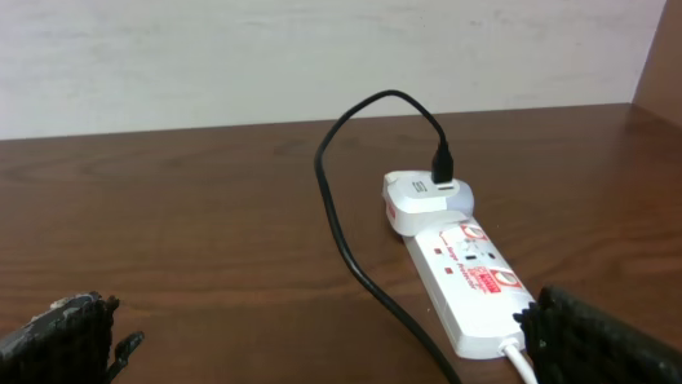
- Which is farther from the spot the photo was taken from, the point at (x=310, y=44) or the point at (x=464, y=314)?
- the point at (x=310, y=44)
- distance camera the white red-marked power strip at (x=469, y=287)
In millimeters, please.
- approximately 304 millimetres
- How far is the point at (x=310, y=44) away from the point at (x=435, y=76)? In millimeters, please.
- approximately 191 millimetres
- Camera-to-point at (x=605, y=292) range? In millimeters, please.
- approximately 337 millimetres
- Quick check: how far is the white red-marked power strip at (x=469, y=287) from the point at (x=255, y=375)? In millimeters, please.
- approximately 158 millimetres
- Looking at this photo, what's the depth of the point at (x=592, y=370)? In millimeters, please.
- approximately 75 millimetres
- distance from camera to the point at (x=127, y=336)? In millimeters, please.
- approximately 292 millimetres
